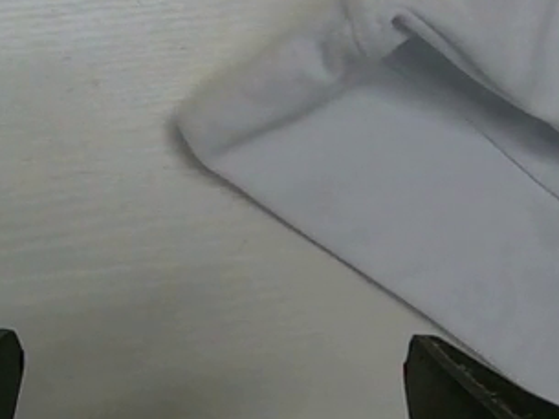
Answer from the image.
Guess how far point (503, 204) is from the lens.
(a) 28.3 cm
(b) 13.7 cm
(a)
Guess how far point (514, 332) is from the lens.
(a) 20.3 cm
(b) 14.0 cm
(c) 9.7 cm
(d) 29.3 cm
(d)
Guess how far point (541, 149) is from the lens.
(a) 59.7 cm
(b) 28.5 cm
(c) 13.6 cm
(b)
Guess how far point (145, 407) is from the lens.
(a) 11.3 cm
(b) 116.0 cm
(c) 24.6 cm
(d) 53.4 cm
(c)
